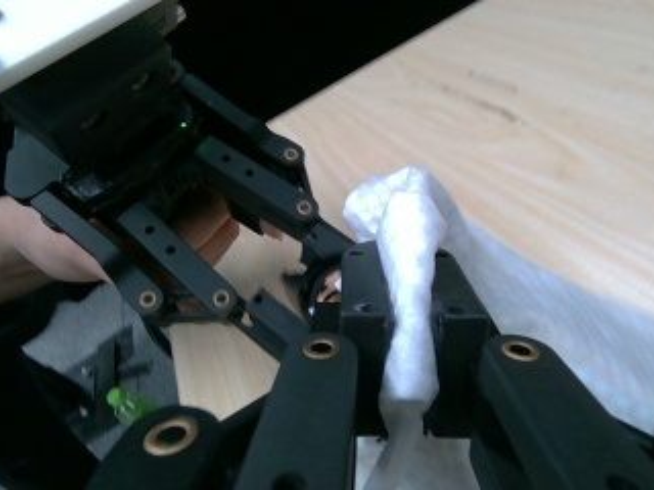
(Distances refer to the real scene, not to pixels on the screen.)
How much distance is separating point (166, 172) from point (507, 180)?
0.187 m

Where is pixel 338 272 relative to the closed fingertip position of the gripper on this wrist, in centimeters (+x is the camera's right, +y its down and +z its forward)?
(-1.0, 0.3, 4.2)

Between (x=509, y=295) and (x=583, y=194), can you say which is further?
(x=583, y=194)

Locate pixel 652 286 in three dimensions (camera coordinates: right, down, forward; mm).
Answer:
(135, 17, 177)

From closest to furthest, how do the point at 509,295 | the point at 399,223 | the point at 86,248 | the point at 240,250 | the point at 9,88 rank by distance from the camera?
the point at 399,223 < the point at 9,88 < the point at 86,248 < the point at 509,295 < the point at 240,250

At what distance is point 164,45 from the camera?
0.140 m

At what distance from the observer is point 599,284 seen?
187 millimetres

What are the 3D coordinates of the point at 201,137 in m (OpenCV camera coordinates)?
(-0.047, -0.040, 0.169)

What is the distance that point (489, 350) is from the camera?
0.067 meters

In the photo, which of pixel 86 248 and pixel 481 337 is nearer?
pixel 481 337

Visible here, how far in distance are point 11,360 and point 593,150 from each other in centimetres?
42.0

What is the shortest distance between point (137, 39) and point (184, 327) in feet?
0.597

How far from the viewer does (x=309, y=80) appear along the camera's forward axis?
63.3 cm

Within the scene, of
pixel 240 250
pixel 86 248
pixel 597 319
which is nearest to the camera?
pixel 86 248

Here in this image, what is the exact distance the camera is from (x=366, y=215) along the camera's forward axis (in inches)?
4.91

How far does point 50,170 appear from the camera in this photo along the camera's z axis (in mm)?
155

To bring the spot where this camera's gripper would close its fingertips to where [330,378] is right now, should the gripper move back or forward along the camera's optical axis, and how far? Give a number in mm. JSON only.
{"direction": "back", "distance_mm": 50}

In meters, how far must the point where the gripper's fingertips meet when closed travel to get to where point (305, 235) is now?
0.054

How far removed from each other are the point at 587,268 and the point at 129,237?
0.623 feet

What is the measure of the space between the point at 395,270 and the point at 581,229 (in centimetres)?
16.4

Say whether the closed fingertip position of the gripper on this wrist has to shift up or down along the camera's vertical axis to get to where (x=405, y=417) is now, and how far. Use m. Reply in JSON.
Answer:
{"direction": "down", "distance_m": 0.022}

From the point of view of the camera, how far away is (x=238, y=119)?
0.167m

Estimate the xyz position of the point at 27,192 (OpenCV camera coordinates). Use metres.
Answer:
(-0.100, -0.018, 0.153)

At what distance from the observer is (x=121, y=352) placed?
1.368m

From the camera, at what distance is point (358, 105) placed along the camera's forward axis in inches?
15.51

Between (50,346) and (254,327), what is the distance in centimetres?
169.0

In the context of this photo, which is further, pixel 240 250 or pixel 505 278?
pixel 240 250
